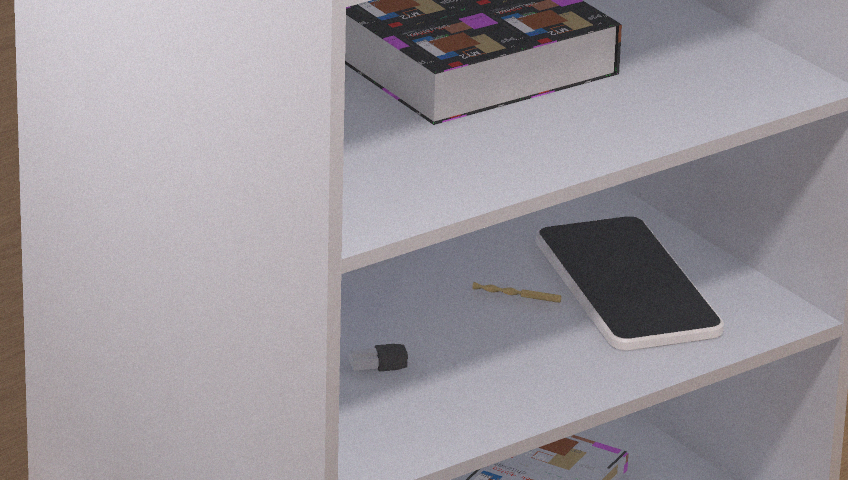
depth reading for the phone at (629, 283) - 218 cm.
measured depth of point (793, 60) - 212 cm.
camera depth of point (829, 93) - 208 cm.
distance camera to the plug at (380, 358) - 209 cm.
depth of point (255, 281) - 196 cm.
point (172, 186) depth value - 200 cm.
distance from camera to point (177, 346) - 205 cm.
